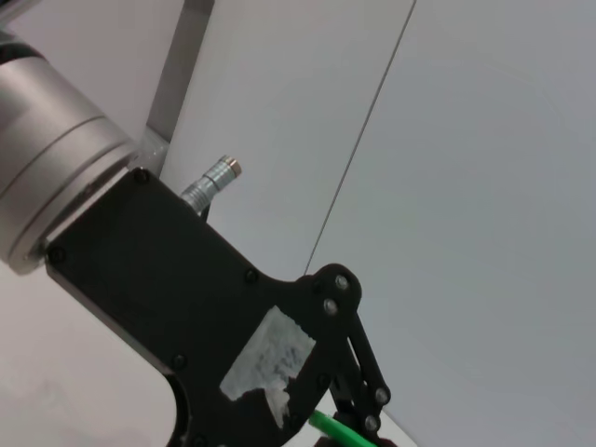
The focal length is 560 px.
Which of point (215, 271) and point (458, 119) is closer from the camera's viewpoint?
point (215, 271)

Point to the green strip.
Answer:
[335, 431]

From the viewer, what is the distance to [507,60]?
44.1 cm

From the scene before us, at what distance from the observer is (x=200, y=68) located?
2.664 ft

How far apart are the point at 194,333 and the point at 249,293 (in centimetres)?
1.9

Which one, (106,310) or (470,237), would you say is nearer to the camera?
(106,310)

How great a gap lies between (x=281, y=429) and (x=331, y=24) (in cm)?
51.5

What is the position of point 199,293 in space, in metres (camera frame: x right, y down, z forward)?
(-0.030, 0.020, 0.162)

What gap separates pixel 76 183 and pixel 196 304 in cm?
4.6

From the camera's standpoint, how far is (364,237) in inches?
21.43

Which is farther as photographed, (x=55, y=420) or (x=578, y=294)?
(x=578, y=294)

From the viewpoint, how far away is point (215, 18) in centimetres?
79.0

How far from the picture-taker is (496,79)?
44.6cm

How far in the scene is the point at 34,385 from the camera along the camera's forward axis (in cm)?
33.6

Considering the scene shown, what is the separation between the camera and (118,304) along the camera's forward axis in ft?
0.511

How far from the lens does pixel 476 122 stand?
1.498 ft

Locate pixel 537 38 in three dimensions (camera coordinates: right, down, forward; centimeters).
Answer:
(17.4, -13.9, 42.4)

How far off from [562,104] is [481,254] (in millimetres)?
124
